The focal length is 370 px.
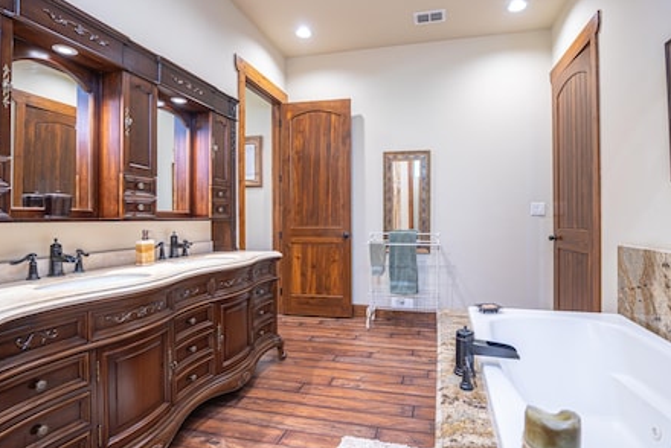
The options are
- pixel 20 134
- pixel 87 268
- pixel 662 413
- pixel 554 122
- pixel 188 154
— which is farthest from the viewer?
pixel 554 122

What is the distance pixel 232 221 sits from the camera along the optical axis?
3.05m

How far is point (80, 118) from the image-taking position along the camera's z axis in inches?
75.8

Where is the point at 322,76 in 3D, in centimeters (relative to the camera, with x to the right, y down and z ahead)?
(-13, -163, 408)

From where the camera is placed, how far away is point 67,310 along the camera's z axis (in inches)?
51.9

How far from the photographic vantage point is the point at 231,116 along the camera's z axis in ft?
9.69

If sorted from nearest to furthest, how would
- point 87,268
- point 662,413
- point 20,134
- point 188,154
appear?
point 662,413
point 20,134
point 87,268
point 188,154

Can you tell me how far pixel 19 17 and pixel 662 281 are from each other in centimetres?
287

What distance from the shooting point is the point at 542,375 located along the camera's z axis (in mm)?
1828

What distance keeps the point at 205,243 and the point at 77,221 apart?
97 cm

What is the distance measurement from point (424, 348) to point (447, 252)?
106cm

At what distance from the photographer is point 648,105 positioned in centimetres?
174

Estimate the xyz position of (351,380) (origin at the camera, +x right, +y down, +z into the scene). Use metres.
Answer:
(0.12, 1.04, 2.53)

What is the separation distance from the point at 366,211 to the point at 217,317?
222 centimetres

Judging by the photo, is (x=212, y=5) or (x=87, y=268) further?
(x=212, y=5)

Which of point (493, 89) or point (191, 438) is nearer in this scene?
point (191, 438)

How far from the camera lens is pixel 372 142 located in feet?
12.9

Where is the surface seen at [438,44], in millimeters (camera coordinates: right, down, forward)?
(1070, -1847, 3728)

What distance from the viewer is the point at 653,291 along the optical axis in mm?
1652

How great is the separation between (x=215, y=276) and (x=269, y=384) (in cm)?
89

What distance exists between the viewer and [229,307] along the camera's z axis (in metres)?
2.21

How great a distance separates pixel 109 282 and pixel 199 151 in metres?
1.26

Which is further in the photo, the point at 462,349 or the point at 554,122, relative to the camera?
the point at 554,122
